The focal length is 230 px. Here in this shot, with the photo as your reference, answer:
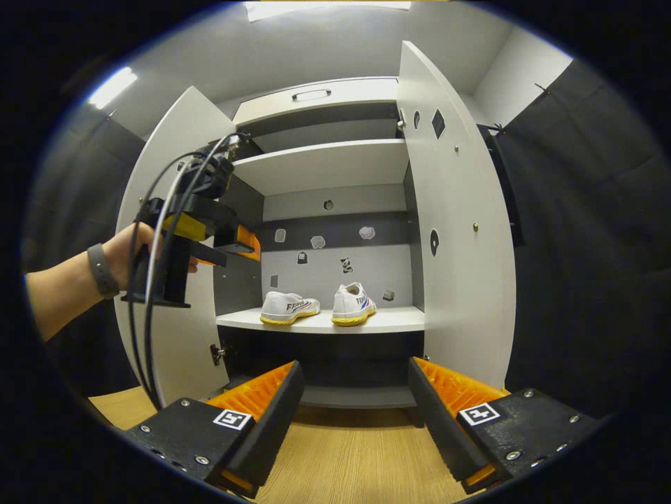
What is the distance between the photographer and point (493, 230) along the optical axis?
146 millimetres

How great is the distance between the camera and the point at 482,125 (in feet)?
2.776

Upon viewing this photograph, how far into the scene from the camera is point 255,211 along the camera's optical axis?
0.720 metres

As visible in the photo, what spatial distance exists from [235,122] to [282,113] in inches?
5.87

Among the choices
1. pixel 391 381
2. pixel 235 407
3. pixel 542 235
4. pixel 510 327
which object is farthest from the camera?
pixel 542 235

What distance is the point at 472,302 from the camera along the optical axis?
188 millimetres

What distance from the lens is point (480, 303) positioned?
0.171 m

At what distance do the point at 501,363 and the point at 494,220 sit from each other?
0.134 meters

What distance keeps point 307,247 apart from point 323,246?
0.181 feet

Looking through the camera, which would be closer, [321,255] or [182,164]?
[182,164]

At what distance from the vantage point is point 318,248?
29.17 inches

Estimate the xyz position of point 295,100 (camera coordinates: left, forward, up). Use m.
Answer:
(0.126, 0.496, 0.495)

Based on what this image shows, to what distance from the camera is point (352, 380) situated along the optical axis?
0.479 m

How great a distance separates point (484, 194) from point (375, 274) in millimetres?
567

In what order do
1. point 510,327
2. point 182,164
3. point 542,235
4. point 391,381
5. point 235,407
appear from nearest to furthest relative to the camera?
1. point 235,407
2. point 510,327
3. point 182,164
4. point 391,381
5. point 542,235

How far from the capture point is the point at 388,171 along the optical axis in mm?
636

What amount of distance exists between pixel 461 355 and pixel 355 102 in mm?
663

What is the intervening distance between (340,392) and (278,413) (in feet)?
1.404

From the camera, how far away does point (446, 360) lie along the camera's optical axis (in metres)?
0.245

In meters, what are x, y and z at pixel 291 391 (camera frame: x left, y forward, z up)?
(0.030, 0.114, -0.100)

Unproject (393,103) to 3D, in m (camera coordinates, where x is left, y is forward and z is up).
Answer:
(-0.149, 0.473, 0.470)

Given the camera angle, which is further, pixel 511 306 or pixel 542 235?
pixel 542 235

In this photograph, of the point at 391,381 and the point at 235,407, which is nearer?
the point at 235,407
